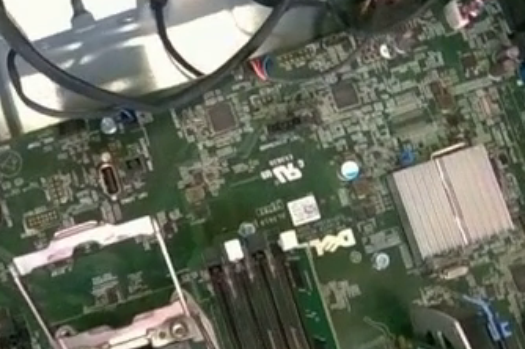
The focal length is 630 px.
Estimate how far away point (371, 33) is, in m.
0.287
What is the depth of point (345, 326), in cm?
28.4
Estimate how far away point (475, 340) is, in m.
0.216
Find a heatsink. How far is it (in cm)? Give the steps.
Pixel: (450, 197)
Edge pixels: (406, 218), (499, 184)
Size in the image = √((499 - 406)² + (218 - 184)²) = 99 px
Actual size ≈ 4.4 cm
Distance from the camera = focal length · actual size / size in the image = 630 · 4.4 / 99 = 28.0 cm
